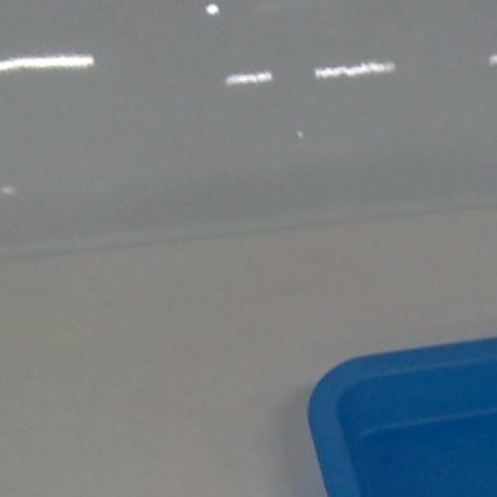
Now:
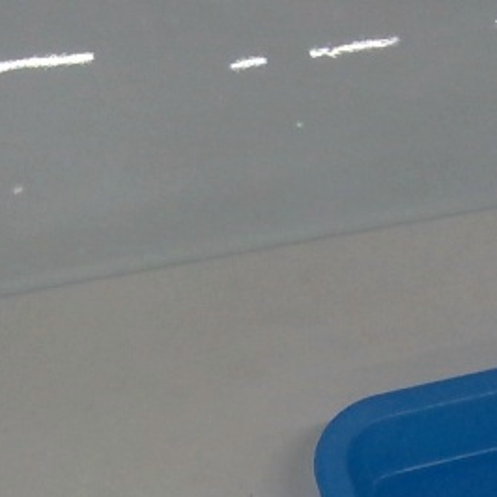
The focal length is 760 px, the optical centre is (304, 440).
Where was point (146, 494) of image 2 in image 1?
[152, 435]
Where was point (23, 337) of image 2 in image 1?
[43, 292]
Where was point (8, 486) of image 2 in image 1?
[24, 422]
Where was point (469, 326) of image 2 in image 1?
[457, 308]
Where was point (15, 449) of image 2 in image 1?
[32, 390]
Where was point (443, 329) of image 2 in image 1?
[432, 310]
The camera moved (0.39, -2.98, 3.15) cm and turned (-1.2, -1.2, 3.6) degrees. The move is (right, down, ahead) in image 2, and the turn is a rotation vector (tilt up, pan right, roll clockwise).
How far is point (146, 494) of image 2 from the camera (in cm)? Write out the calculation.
Match in image 1: (152, 435)
Lens distortion: small
Without the rotation = (152, 435) rotated by (1.2, 1.2, -3.6) degrees = (168, 428)
Shift in y = 428 - 494 = -66 px
Pixels from centre = 428 - 440 = -12 px
Depth = (focal length * move down - pixels from centre * move ahead) / shift = (760 * (-2.98) - (-12) * 3.15) / (-66) = (-2264.8 - (-37.8)) / (-66) = -2227 / (-66) = 33.7 cm
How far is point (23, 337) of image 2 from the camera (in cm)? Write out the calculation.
Match in image 1: (43, 292)
Lens distortion: small
Without the rotation = (43, 292) rotated by (1.2, 1.2, -3.6) degrees = (50, 293)
Shift in y = 293 - 337 = -44 px
Pixels from centre = 293 - 440 = -147 px
Depth = (focal length * move down - pixels from centre * move ahead) / shift = (760 * (-2.98) - (-147) * 3.15) / (-44) = (-2264.8 - (-463.05)) / (-44) = -1801.75 / (-44) = 40.9 cm
